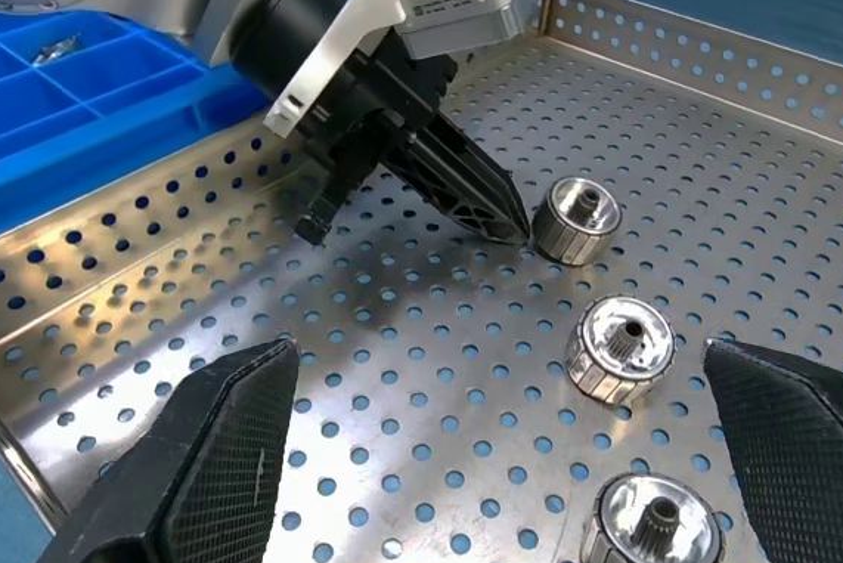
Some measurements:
Q: Can I get the width of the metal roller at (x=576, y=222)?
A: 3.5 cm.
Q: Please report the distance between the lens and the metal roller at (x=576, y=222).
A: 25.9 cm.
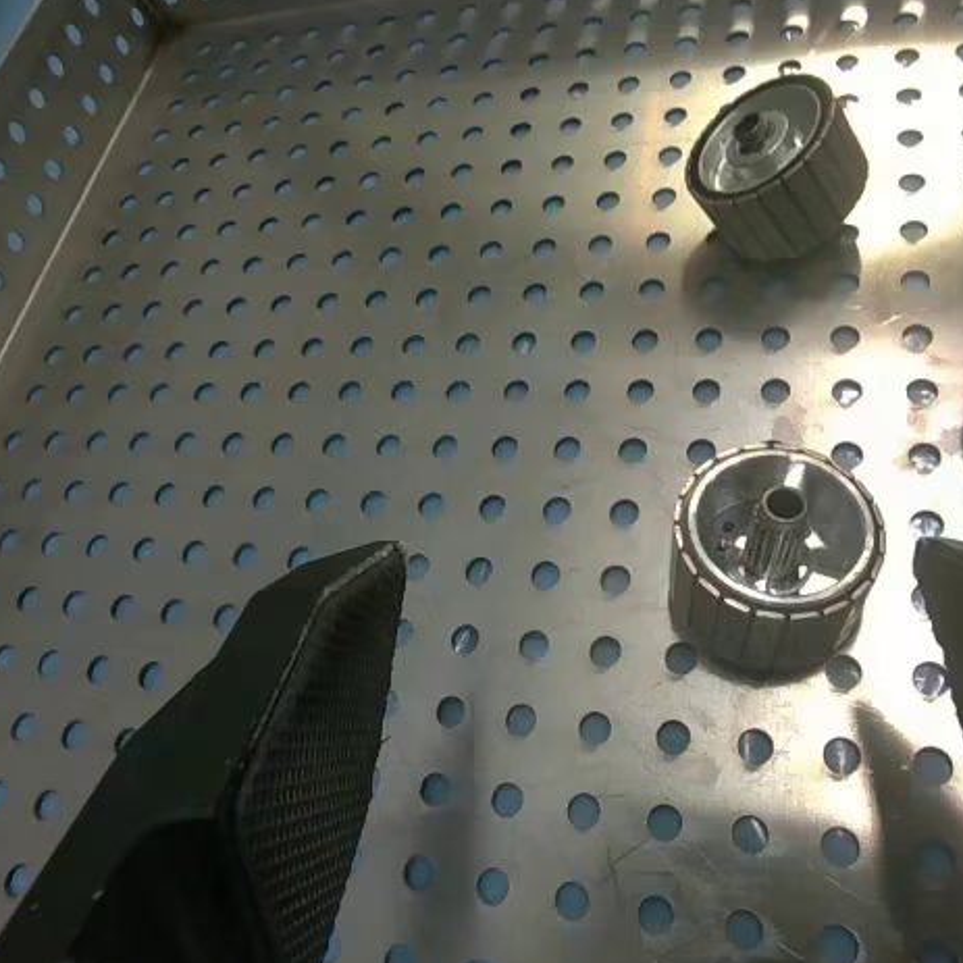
Q: Please report the distance between the lens and the metal roller at (x=774, y=173).
A: 17.6 cm.
